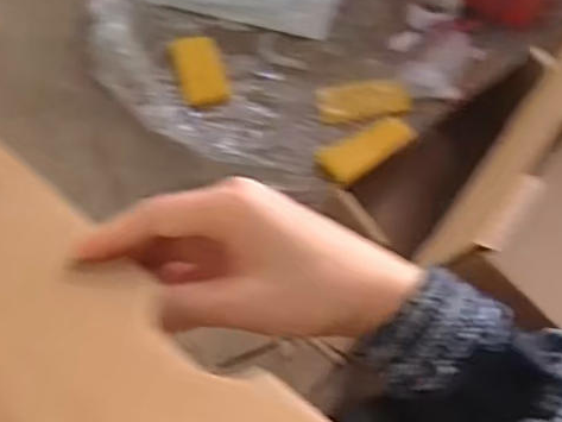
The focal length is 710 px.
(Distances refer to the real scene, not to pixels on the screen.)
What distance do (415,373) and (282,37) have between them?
1.017m

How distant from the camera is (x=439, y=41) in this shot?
3.979ft

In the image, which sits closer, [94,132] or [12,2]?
[94,132]

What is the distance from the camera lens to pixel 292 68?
1230 mm

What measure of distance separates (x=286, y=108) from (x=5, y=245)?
0.844m

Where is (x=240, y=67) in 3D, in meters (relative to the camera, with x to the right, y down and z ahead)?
(-0.069, -0.242, 1.219)

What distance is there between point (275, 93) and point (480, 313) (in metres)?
0.934

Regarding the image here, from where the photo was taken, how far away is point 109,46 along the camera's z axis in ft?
3.859

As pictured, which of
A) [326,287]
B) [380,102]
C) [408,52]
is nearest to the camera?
[326,287]

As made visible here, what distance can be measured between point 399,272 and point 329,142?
0.789m

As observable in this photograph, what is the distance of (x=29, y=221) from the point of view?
0.386 meters

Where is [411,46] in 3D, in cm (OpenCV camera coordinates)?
(21.6, -27.2, 122.4)

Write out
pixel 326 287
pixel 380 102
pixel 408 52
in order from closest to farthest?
pixel 326 287
pixel 380 102
pixel 408 52

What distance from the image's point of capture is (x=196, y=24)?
48.54 inches

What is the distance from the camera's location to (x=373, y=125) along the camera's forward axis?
104.7cm

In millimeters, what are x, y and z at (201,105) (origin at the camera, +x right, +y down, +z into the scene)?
(-131, -172, 1174)

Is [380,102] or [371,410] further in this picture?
[380,102]

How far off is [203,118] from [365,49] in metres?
0.293

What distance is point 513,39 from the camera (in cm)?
115.9

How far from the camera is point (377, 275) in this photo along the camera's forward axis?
0.302 metres

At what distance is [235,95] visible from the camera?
3.914 feet

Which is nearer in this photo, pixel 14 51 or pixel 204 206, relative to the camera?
pixel 204 206

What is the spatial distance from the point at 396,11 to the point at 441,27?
3.15 inches
